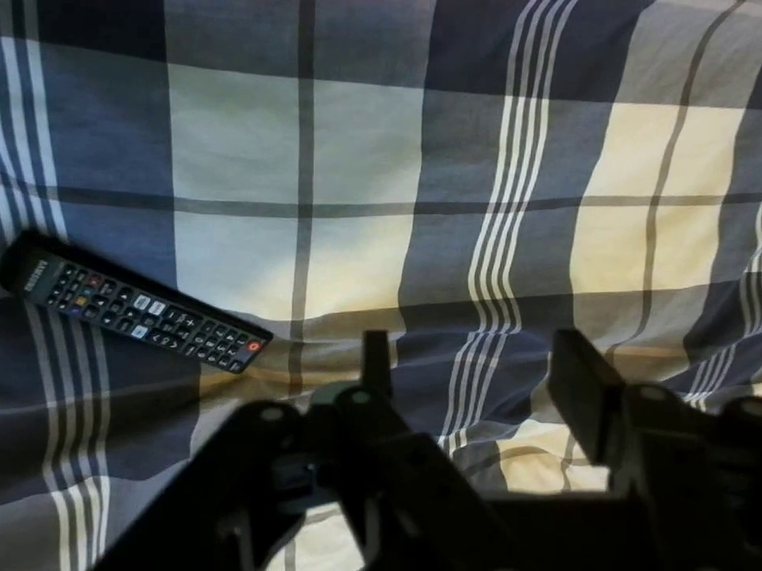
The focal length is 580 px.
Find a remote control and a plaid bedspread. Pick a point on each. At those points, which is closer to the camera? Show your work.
Remote control: at (71, 282), depth ≈ 34.8 cm
Plaid bedspread: at (470, 175), depth ≈ 40.6 cm
Compare the depths: 34.8 < 40.6
Answer: remote control
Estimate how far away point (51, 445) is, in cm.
37.3
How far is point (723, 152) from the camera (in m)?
0.50
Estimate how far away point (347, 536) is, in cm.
50.1
